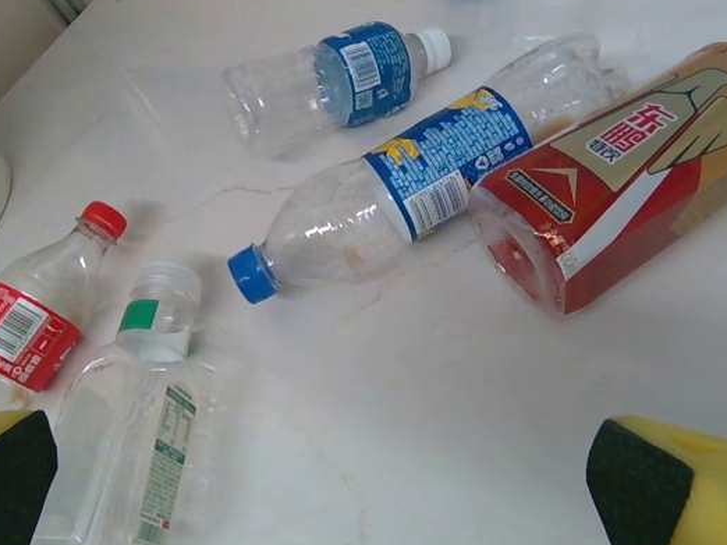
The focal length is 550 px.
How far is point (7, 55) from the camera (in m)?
0.697
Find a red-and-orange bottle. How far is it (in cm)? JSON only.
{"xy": [623, 176], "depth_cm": 22.6}
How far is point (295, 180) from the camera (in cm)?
38.7
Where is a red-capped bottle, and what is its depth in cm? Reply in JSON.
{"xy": [24, 329], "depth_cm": 32.4}
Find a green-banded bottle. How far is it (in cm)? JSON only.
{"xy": [149, 427], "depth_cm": 25.7}
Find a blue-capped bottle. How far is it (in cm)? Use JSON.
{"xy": [407, 183], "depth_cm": 27.8}
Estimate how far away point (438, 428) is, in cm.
25.6
